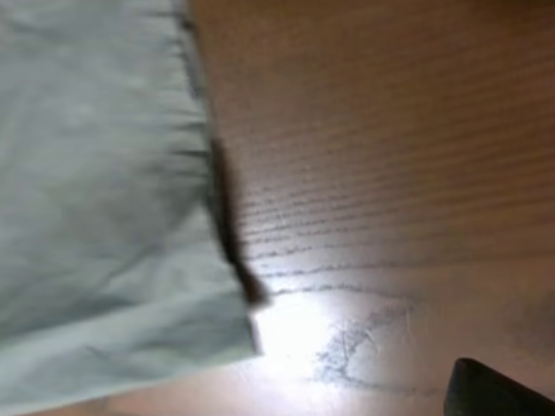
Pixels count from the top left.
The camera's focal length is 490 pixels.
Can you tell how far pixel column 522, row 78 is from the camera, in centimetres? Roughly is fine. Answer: 20
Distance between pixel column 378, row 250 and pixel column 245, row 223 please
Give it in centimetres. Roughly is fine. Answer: 6
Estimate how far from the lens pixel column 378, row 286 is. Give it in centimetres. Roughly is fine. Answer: 23
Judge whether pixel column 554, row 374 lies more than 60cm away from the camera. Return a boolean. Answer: false
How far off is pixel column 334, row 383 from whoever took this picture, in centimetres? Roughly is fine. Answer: 25
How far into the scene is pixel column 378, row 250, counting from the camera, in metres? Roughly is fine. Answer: 0.23
